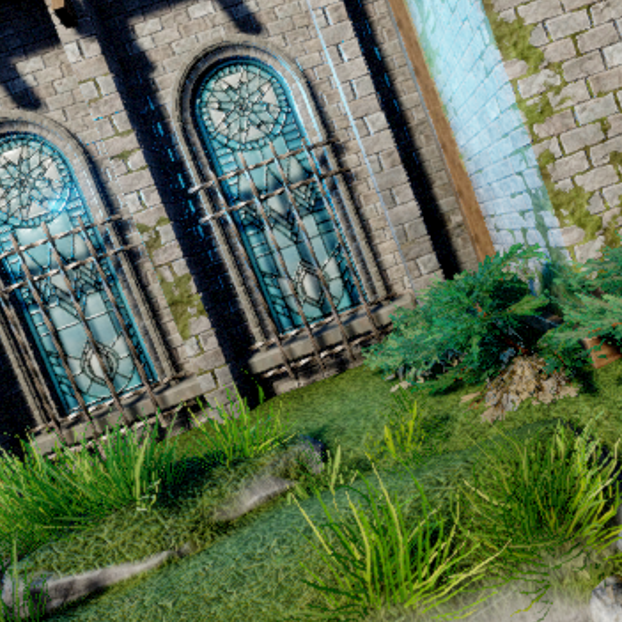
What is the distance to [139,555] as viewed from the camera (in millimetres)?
4706

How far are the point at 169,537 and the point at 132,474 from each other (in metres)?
0.72

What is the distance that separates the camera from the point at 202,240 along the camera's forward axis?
7.90 metres

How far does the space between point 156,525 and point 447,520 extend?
249cm

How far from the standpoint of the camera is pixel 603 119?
4.40m

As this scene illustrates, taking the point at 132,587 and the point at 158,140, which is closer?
the point at 132,587

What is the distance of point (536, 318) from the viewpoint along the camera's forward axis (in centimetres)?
600

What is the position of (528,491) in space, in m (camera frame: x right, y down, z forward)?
(1.29, 1.05, 3.27)

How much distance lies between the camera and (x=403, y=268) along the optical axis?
771 cm

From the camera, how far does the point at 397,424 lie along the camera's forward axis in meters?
5.27

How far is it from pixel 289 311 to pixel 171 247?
174cm

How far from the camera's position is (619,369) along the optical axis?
4441 millimetres

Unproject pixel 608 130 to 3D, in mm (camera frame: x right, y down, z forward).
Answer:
(2574, -1568, 4414)

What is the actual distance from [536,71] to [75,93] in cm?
600

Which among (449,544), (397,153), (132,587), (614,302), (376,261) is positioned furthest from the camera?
(376,261)

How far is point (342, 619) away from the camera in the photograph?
3.33 metres

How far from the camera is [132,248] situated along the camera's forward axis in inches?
315

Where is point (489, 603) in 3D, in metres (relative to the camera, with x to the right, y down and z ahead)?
(1.00, 1.58, 3.13)

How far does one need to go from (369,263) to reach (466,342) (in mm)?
2736

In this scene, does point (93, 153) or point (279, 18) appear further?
point (93, 153)

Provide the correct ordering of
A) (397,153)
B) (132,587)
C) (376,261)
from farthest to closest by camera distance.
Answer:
(376,261), (397,153), (132,587)

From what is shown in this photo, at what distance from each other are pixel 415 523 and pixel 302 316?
166 inches

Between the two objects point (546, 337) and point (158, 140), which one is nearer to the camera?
point (546, 337)
